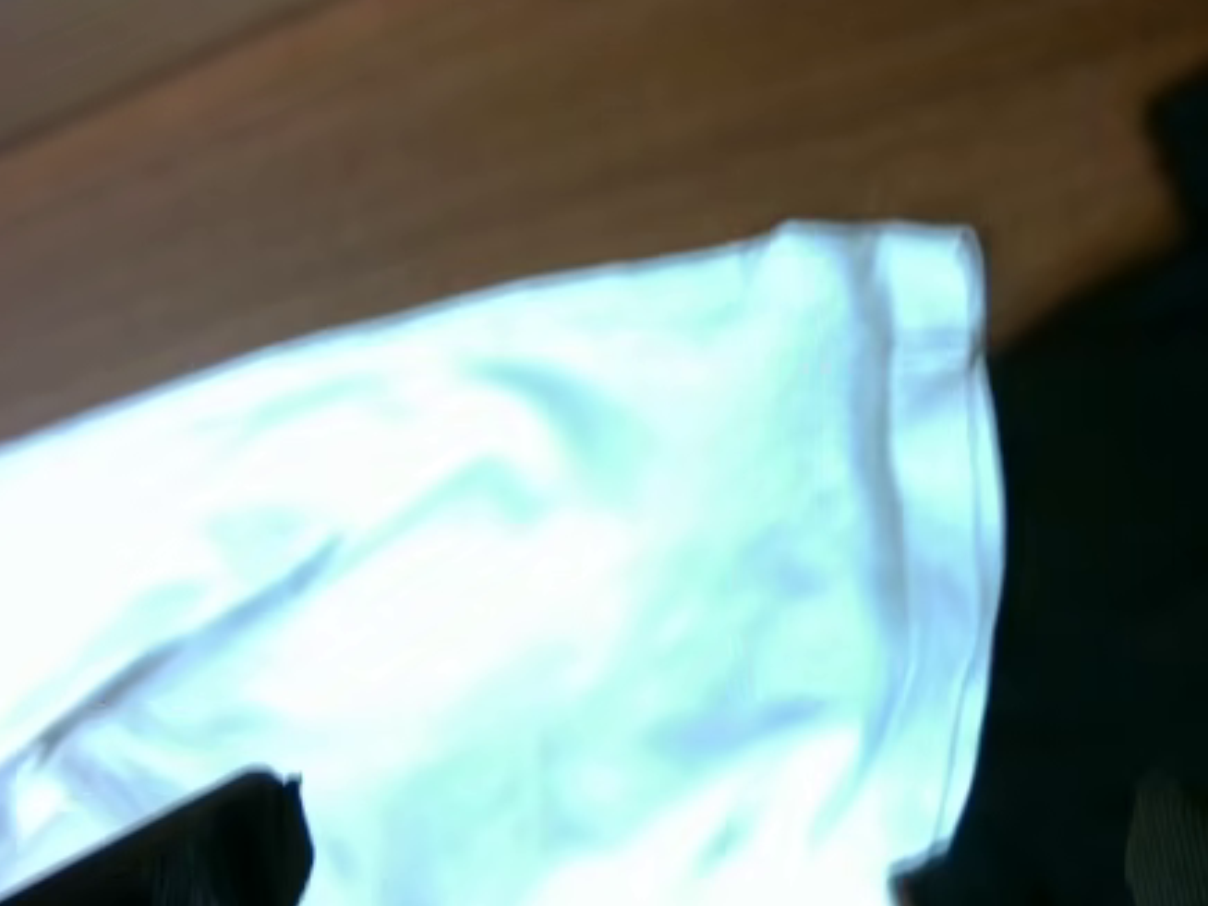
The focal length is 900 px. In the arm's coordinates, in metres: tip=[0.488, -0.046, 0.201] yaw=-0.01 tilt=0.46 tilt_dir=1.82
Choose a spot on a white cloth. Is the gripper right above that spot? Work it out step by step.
White cloth: at (525, 563)
Spot straight below the gripper: (799, 601)
Offset right in the picture ≈ -0.095 m
Offset up in the picture ≈ 0.010 m
Picture right, in the arm's axes = (cos(yaw), sin(yaw)) = (cos(-0.01), sin(-0.01)) = (1.000, -0.010)
Picture up, in the arm's axes = (-sin(yaw), cos(yaw)) = (0.010, 1.000)
Move = offset right × picture right + offset up × picture up = -0.095 × (1.000, -0.010) + 0.010 × (0.010, 1.000) = (-0.095, 0.011) m
New position = tip + move = (0.488, -0.046) + (-0.095, 0.011) = (0.393, -0.035) m
Length of the move = √((-0.095)² + 0.011²) = 0.096 m
Lined up (within 0.02 m)? 0.096 ≥ 0.02, so no
